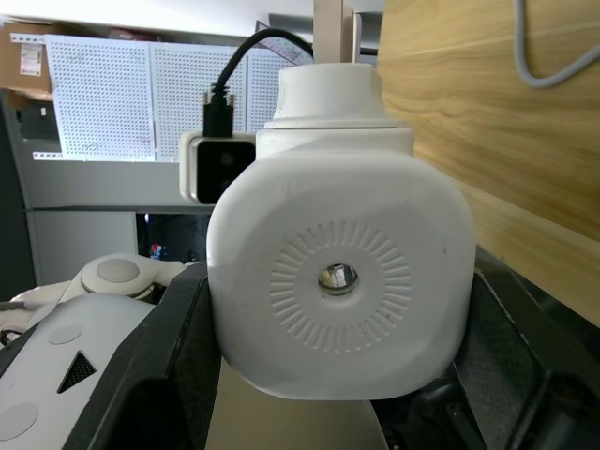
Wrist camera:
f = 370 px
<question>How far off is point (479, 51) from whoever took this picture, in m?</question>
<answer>Approximately 0.381 m.</answer>
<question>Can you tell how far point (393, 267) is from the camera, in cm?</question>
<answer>Somewhere near 7.4 cm.</answer>
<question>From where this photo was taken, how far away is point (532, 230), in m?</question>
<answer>0.308 m from the camera.</answer>
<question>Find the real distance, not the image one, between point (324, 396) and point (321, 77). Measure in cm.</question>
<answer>~7.0 cm</answer>
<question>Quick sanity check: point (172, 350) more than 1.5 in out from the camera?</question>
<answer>yep</answer>
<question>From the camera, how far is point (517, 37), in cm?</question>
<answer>Estimated at 32.2 cm.</answer>
